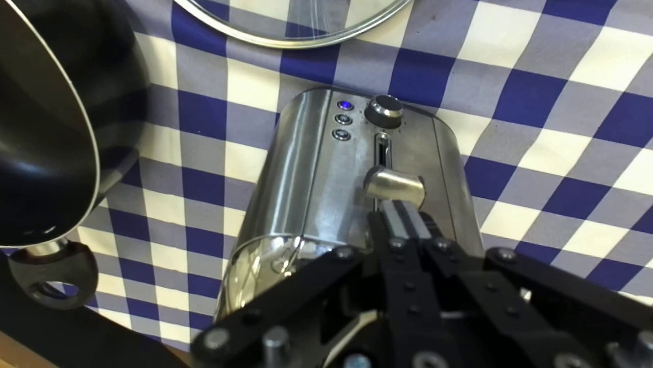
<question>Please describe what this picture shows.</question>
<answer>A black robotic gripper is positioned at a metallic toaster on a checkered tablecloth, with a dark pan and a glass lid nearby.</answer>
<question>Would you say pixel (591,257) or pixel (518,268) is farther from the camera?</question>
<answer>pixel (591,257)</answer>
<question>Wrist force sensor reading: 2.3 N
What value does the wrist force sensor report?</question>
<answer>2.3 N</answer>
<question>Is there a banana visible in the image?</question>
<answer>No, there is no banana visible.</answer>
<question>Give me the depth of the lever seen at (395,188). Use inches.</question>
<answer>7.8 inches</answer>
